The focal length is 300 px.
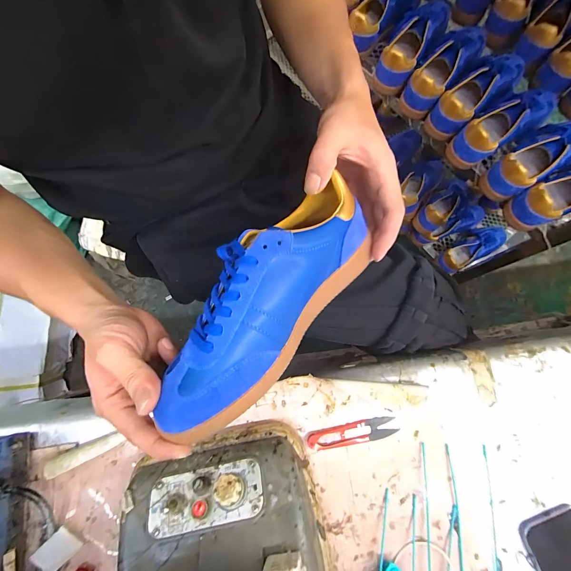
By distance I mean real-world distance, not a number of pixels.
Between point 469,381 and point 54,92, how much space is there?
18.64 inches

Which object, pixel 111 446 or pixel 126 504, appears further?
pixel 111 446

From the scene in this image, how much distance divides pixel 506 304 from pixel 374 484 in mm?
1036

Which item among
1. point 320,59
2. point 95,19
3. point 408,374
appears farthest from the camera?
point 408,374

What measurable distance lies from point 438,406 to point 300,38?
0.441 m

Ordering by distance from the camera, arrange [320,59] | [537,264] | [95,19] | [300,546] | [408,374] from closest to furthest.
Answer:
[95,19]
[300,546]
[320,59]
[408,374]
[537,264]

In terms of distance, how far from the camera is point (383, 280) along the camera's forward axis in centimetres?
39.4

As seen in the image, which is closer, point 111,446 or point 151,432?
point 151,432

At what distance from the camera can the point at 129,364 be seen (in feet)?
0.715

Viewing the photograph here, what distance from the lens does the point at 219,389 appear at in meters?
0.200

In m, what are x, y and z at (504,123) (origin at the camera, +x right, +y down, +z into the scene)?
(0.443, -0.328, 0.600)

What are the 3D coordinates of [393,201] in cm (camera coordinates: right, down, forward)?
(9.7, -7.5, 26.5)

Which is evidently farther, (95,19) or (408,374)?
(408,374)

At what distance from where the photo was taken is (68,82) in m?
0.196

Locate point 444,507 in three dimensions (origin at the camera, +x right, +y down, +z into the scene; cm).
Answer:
(17.5, 24.4, 32.5)

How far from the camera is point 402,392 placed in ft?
1.098

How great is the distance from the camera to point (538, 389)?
0.351 meters

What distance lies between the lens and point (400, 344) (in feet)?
1.280

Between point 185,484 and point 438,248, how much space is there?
1005mm

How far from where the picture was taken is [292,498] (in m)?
0.277

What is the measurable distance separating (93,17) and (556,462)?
1.889 feet

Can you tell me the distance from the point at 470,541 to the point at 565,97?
0.868m

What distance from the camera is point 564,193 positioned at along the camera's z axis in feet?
1.978
